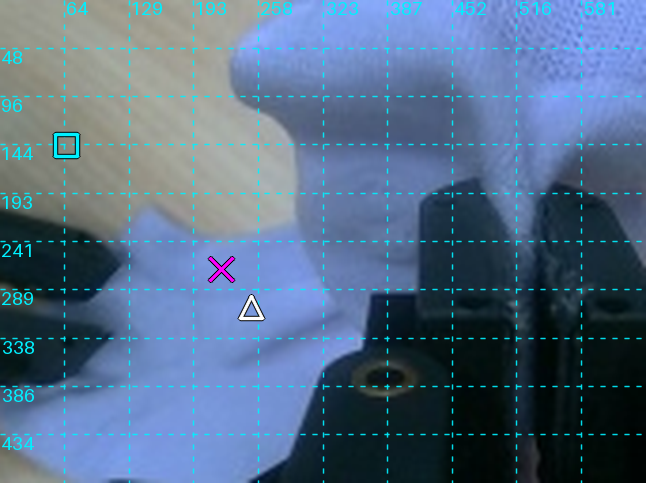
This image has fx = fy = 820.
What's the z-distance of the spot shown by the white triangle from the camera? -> I'd estimate 22.9 cm.
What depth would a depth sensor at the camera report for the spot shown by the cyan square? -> The depth is 27.1 cm.
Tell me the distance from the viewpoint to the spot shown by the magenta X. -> Close to 23.5 cm.
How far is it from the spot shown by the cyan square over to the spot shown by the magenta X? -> Best guess: 7.4 cm.
